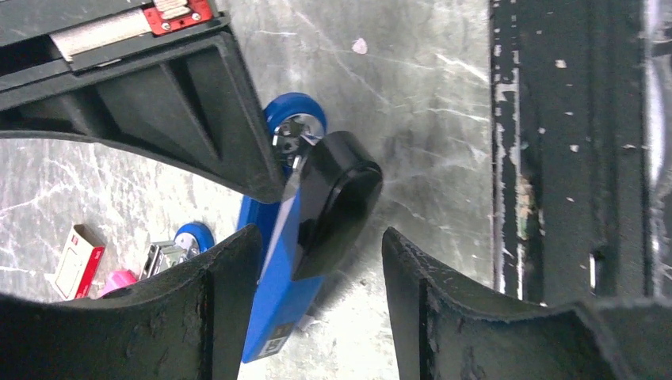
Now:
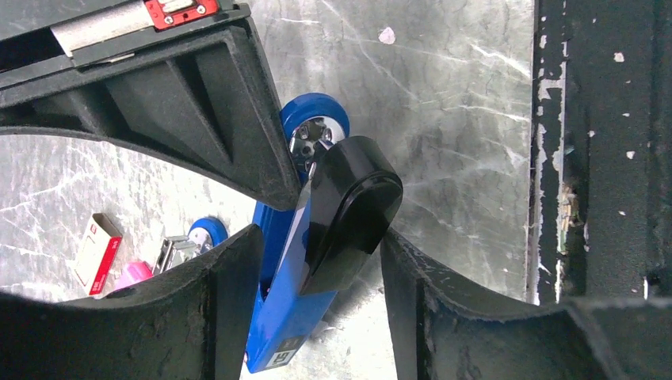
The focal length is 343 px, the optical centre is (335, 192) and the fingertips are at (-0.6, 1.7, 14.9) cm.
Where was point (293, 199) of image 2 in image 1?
[279, 192]
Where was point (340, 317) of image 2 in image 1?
[325, 310]
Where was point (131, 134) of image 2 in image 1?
[123, 136]
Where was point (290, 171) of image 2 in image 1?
[275, 165]
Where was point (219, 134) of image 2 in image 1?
[208, 132]
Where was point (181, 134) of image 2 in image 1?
[172, 134]
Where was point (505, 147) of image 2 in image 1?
[469, 145]
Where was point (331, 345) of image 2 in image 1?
[318, 338]
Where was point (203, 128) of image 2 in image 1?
[193, 127]
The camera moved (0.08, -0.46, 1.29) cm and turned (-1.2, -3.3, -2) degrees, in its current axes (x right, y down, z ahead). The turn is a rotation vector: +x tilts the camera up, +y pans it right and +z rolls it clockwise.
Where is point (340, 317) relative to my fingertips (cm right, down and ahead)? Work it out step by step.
Match in image 1: (325, 310)
Lens distortion: small
With the camera's turn undone = (325, 310) rotated by (1.2, 3.3, 2) degrees = (341, 302)
Shift in y = 302 - 317 = -15 px
Pixels from centre = 302 - 192 = 110 px
Depth = (focal length · move down - pixels from centre · move ahead) / shift = (343 · (-0.46) - 110 · 1.29) / (-15) = (-157.78 - 141.9) / (-15) = -299.68 / (-15) = 20.0 cm
Right of the camera = (x - centre x) · depth / focal length = (340 - 335) · 20.0 / 343 = 0.3 cm
Down from the camera = (y - centre y) · depth / focal length = (317 - 192) · 20.0 / 343 = 7.3 cm
Offset = (right, down, depth) - fingertips = (0.3, 7.3, 20.0) - (-0.6, 1.7, 14.9) = (0.9, 5.6, 5.1) cm
Is that point where the fingertips would close? no
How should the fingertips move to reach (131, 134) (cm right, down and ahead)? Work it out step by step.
Match in image 1: (123, 136)
Lens distortion: small
With the camera's turn undone = (123, 136) rotated by (1.2, 3.3, 2) degrees = (151, 124)
Shift in x = 151 - 131 = 20 px
Pixels from centre = 151 - 335 = -184 px
Depth = (focal length · move right - pixels from centre · move ahead) / shift = (343 · 0.08 - (-184) · 1.29) / 20 = (27.44 - (-237.36)) / 20 = 264.8 / 20 = 13.2 cm
Right of the camera = (x - centre x) · depth / focal length = (131 - 335) · 13.2 / 343 = -7.9 cm
Down from the camera = (y - centre y) · depth / focal length = (134 - 192) · 13.2 / 343 = -2.2 cm
Offset = (right, down, depth) - fingertips = (-7.9, -2.2, 13.2) - (-0.6, 1.7, 14.9) = (-7.3, -3.9, -1.7) cm
Is that point where the fingertips would close? no
